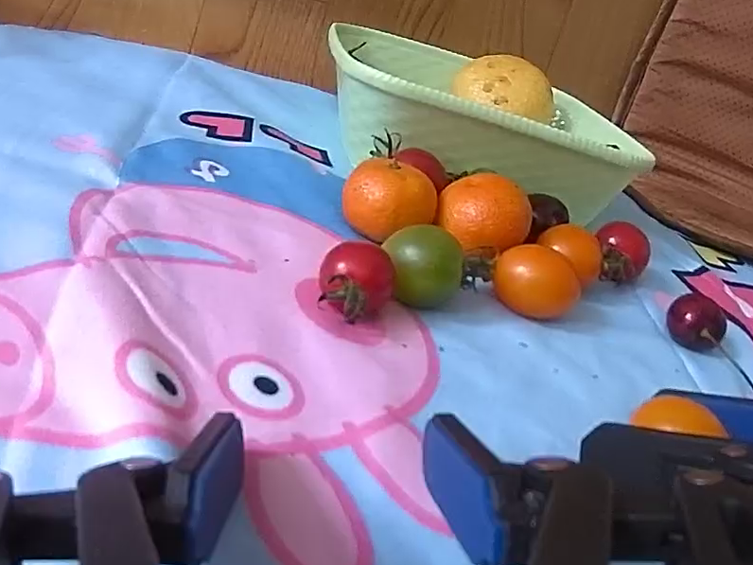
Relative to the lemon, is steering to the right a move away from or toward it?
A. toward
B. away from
A
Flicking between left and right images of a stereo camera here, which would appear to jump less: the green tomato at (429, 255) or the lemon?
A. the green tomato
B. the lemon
B
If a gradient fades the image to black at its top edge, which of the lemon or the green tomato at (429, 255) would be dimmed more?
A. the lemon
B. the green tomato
A
